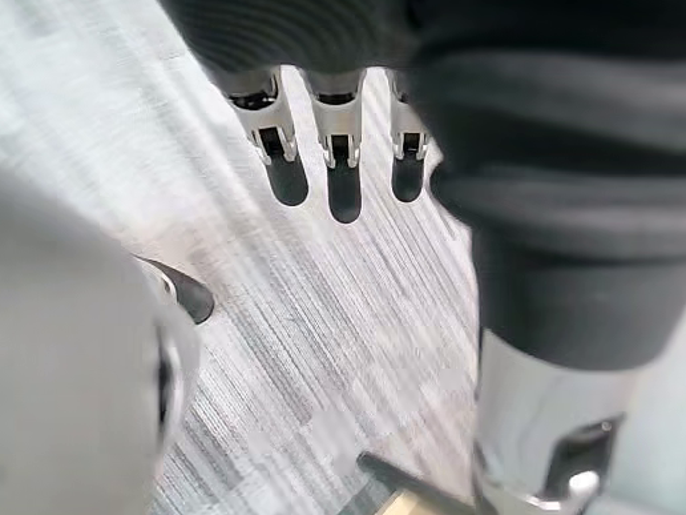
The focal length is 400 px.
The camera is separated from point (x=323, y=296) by 25.4 in.
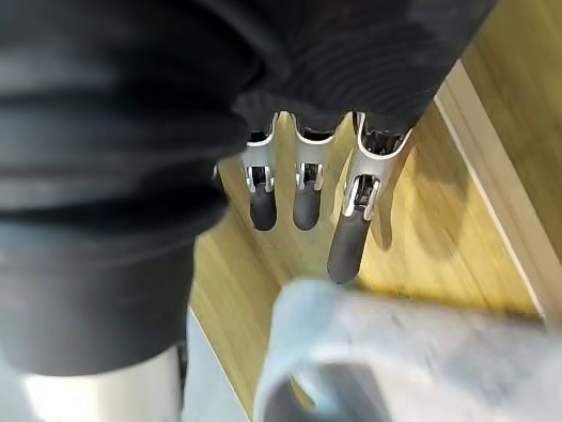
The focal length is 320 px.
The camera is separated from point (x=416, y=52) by 2.4 in.
